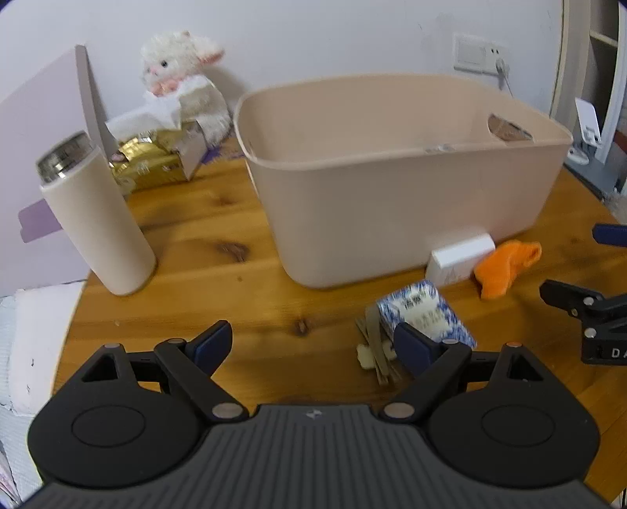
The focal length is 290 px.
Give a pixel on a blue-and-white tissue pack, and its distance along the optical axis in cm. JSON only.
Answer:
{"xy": [424, 311], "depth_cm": 17.9}

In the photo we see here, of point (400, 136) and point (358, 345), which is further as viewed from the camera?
point (400, 136)

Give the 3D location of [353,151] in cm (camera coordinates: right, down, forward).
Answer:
(4.7, -12.3, 33.3)

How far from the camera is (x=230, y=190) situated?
1.105 feet

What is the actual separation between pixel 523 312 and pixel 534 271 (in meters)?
0.052

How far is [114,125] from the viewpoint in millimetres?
321

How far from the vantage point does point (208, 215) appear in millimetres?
306

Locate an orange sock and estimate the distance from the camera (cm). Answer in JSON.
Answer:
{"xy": [505, 266], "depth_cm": 18.2}

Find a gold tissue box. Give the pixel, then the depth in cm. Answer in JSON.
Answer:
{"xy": [153, 165], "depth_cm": 34.2}

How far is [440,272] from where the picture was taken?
0.199 meters

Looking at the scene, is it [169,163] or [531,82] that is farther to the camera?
[531,82]

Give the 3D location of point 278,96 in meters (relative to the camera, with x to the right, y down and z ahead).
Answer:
(-0.036, -0.162, 0.268)

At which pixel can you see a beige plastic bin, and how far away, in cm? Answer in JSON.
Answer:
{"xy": [392, 188], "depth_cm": 14.9}

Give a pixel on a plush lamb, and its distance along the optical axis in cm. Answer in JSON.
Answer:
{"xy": [183, 78], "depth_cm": 36.4}

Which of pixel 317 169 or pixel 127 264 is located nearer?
pixel 317 169

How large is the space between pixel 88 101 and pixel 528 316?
2.382 ft

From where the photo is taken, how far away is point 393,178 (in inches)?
5.68

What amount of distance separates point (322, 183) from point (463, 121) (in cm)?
28.9

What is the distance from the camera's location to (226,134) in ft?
1.505

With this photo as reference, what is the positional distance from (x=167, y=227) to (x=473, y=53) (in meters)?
0.678

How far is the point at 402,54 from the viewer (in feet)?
1.538

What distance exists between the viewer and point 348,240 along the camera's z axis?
6.93 inches

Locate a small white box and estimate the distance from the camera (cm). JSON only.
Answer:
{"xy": [458, 258], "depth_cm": 19.6}
